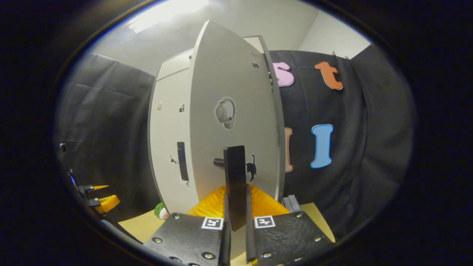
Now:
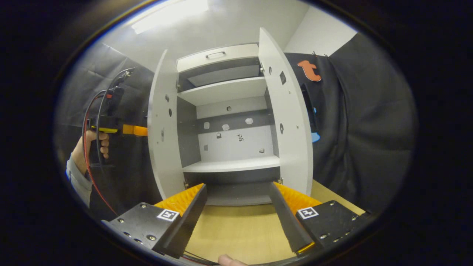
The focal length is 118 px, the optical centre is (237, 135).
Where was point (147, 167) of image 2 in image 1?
[141, 174]
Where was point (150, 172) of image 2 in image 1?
[144, 180]
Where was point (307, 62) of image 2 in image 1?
[326, 65]
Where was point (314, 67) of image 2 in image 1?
[334, 71]
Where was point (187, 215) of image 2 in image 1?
on the gripper
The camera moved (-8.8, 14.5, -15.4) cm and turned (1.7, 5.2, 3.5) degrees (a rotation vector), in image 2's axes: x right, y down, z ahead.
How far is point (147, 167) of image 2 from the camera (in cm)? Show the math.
Match in image 1: (141, 174)
Lens distortion: too large to triangulate
Depth ≈ 78.6 cm
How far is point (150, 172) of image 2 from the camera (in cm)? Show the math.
Match in image 1: (144, 180)
Lens distortion: too large to triangulate
Depth ≈ 78.8 cm
